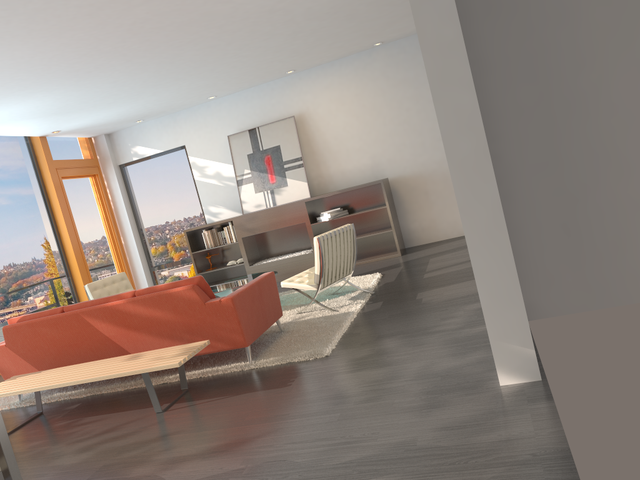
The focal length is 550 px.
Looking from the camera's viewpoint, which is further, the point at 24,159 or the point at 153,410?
the point at 24,159

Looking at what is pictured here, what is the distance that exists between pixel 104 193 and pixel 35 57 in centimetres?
488

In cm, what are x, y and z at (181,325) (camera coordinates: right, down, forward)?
(-115, 76, 461)

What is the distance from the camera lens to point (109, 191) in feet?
32.7

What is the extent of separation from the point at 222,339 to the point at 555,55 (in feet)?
10.7

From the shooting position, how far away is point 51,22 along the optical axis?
14.8ft

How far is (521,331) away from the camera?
118 inches

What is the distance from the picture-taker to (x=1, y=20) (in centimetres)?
425

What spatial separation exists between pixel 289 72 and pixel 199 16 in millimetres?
3524

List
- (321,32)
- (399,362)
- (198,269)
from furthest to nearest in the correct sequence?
(198,269) > (321,32) > (399,362)

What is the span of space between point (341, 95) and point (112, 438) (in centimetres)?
638

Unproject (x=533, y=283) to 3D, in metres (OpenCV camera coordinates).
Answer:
(1.52, 0.34, 3.94)

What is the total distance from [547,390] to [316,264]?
3.06m

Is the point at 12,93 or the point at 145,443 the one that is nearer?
the point at 145,443

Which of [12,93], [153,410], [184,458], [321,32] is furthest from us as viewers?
[321,32]

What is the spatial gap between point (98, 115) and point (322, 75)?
3469mm

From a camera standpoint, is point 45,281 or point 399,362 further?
point 45,281

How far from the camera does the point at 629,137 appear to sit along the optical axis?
3.64 m

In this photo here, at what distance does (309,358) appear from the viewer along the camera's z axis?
4426mm

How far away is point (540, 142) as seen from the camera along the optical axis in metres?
3.79

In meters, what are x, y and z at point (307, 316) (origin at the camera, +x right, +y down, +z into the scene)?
(-0.13, 0.84, 5.73)

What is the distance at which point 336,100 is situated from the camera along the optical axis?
879 centimetres

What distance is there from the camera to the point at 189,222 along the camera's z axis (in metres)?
9.89
